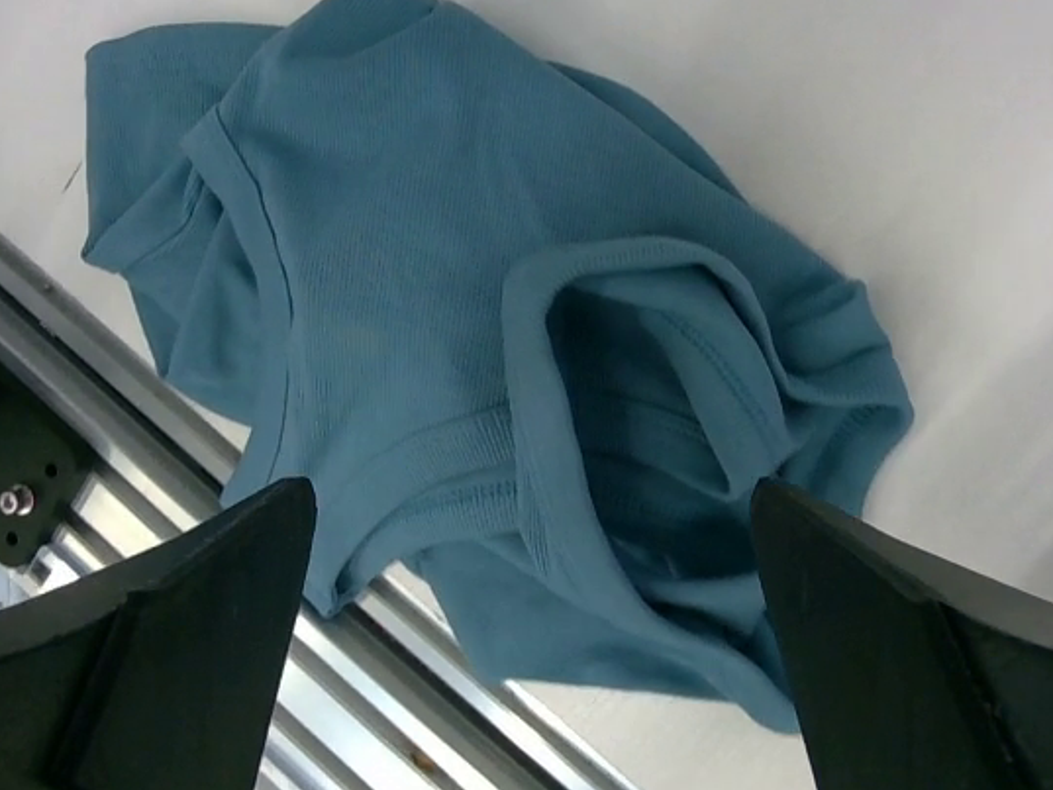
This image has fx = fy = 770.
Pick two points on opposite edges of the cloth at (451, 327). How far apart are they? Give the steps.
Actual size ≈ 31.4 cm
Opposite edges: (88, 185), (866, 491)
Apparent size = √((866 - 88)² + (491 - 185)²) = 836 px
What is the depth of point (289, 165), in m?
0.249
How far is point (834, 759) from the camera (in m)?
0.111
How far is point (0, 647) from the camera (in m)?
0.072
